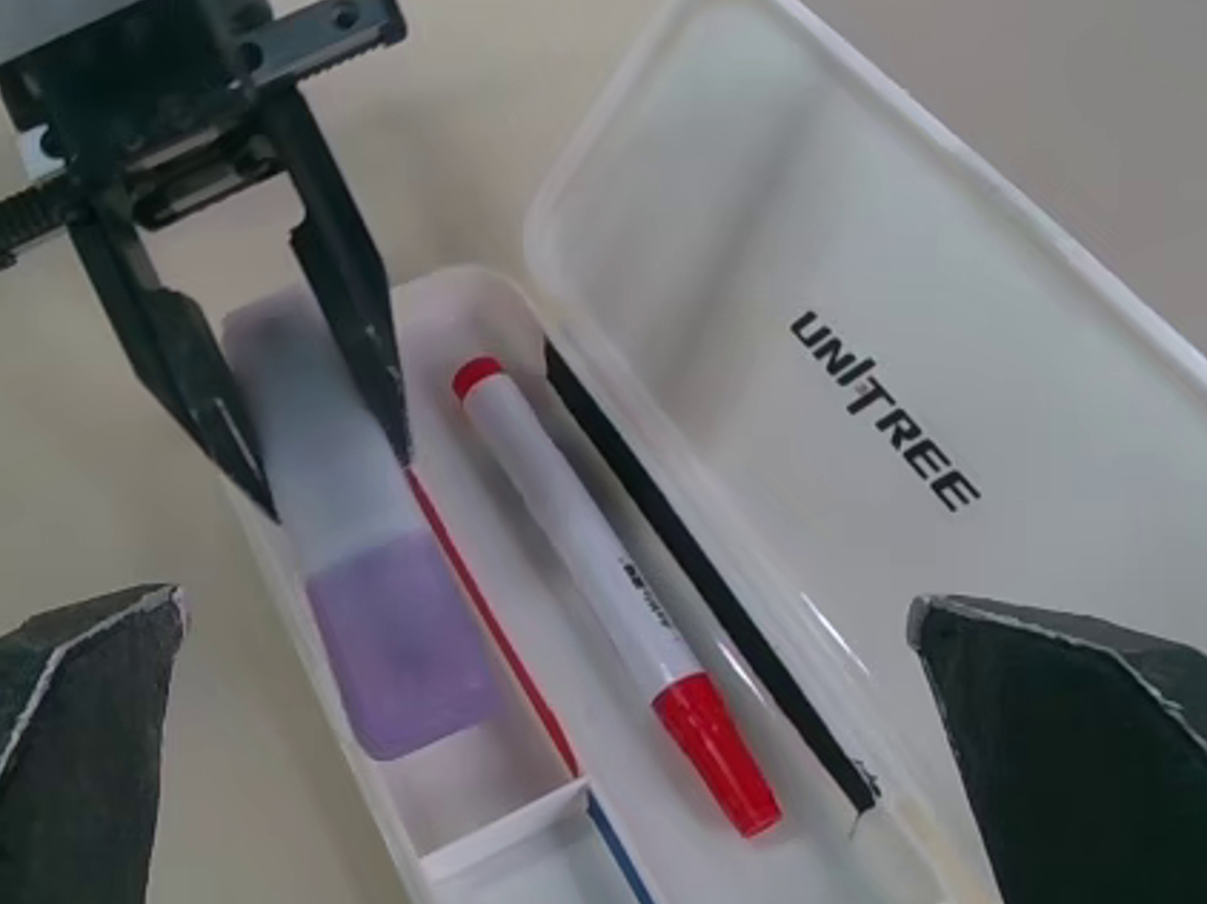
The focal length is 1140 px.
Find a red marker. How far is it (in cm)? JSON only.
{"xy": [679, 688], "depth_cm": 22.5}
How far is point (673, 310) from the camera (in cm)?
25.5
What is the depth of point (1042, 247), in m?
0.192
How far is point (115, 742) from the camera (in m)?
0.083
